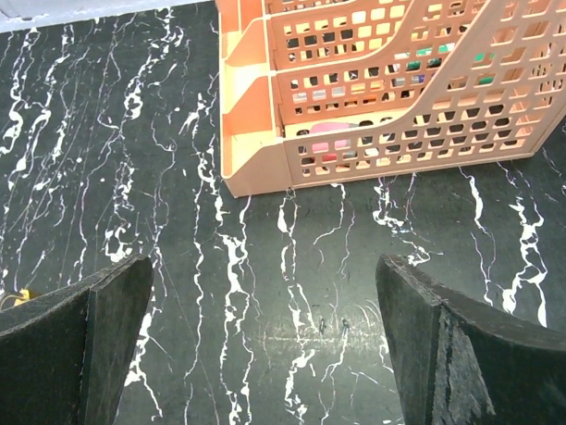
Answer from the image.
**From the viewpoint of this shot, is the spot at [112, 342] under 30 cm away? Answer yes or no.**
Yes.

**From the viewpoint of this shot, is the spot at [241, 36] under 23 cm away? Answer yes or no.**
No.

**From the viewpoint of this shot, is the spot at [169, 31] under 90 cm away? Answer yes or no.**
Yes.

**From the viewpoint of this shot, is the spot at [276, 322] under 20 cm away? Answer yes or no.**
No.

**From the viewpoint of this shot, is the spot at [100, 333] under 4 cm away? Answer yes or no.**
No.

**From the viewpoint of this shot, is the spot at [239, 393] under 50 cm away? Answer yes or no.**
Yes.

